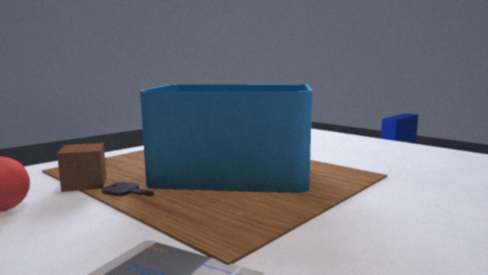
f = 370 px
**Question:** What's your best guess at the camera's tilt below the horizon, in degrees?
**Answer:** 11

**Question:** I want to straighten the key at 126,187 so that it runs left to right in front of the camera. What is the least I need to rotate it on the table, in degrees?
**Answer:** 25

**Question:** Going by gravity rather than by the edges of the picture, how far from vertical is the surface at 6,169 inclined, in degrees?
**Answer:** 42

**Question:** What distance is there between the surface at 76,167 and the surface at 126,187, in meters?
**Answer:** 0.047

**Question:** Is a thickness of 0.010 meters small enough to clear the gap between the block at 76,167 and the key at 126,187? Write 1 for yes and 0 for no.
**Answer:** 0

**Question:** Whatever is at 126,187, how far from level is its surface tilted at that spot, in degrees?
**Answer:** 2

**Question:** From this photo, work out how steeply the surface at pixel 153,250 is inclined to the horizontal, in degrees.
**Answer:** 0

